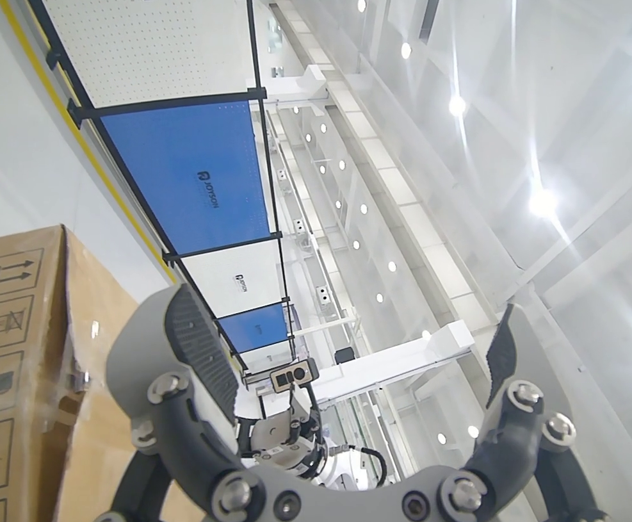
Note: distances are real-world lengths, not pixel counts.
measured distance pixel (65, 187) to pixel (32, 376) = 203 centimetres.
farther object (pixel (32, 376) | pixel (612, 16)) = Pixel (612, 16).
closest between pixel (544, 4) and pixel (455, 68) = Pixel (544, 4).
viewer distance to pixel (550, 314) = 679 centimetres.
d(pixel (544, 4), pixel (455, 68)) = 257 centimetres.
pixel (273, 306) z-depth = 454 centimetres.
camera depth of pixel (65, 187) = 176 centimetres.
